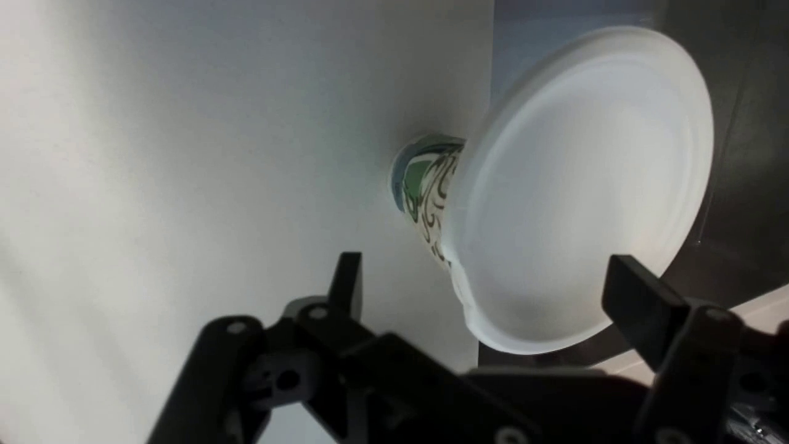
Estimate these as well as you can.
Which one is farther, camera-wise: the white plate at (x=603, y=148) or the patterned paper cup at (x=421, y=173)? The patterned paper cup
